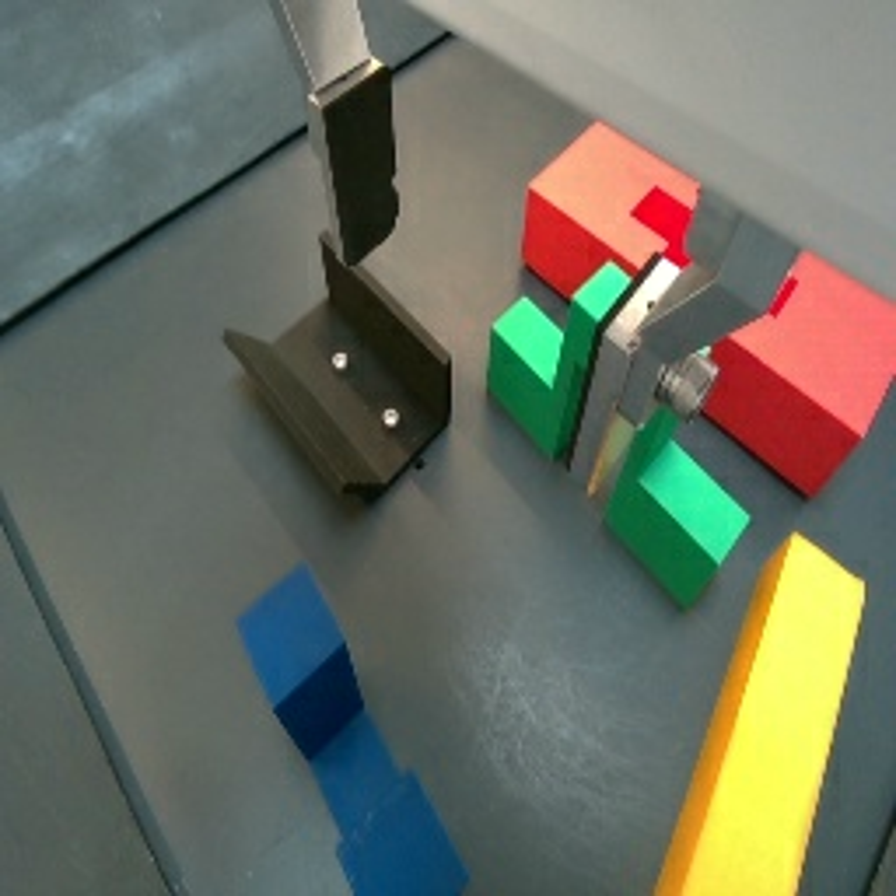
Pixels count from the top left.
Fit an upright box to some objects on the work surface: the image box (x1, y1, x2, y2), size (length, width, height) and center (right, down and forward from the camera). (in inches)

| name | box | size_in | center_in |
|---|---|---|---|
| blue block | [238, 564, 364, 760] | [1.3, 1.2, 3.9] | [-2.2, 3.1, 9.3] |
| green block | [606, 410, 749, 609] | [2.3, 1.3, 2.7] | [4.8, 1.0, 11.6] |
| black metal bracket | [224, 234, 452, 497] | [4.7, 3.4, 1.8] | [-2.7, -1.3, 13.5] |

